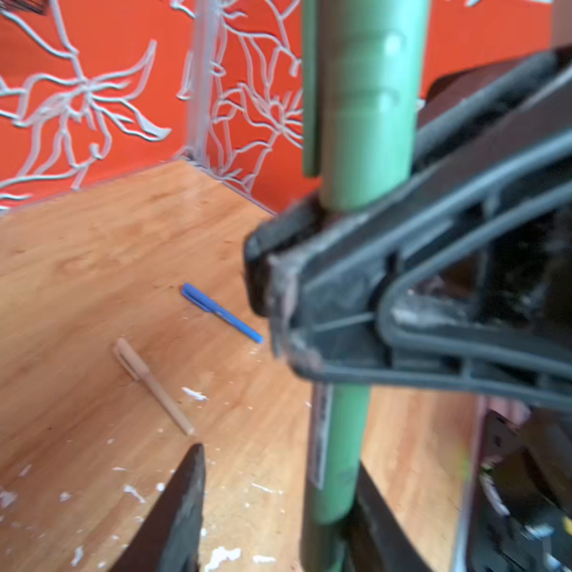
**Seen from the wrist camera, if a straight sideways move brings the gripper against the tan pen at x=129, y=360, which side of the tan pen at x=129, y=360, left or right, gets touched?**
Right

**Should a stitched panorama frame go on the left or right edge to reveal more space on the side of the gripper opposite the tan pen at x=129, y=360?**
Right

